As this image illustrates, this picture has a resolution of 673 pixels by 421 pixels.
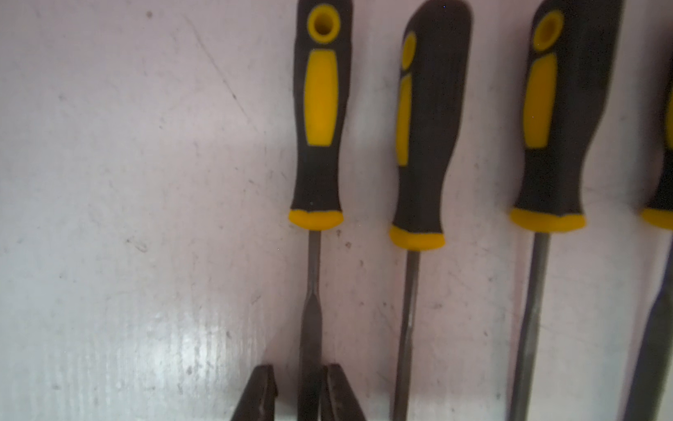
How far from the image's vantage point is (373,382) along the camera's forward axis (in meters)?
0.100

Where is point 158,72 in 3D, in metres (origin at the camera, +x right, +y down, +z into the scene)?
(-0.056, -0.040, 0.082)

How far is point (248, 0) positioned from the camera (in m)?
0.084

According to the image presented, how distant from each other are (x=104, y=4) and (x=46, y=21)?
0.019m

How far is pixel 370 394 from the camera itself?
10.0 centimetres

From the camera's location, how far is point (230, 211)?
8.8 centimetres

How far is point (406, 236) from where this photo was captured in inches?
3.34

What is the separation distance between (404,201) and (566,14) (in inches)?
2.35

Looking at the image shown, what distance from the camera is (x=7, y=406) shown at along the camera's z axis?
83 mm

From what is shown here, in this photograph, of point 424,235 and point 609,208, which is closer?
point 424,235

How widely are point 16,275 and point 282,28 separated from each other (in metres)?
0.117

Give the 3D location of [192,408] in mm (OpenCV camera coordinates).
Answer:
(-53, 68, 92)

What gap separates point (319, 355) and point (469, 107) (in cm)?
9.2

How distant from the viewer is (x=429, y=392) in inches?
4.04

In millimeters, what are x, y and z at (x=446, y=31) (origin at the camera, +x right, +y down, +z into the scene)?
(27, -42, 76)

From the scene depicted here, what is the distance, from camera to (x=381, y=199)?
0.095m

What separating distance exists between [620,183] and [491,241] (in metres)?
0.045

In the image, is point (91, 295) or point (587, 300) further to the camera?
point (587, 300)

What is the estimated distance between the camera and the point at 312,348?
94 mm
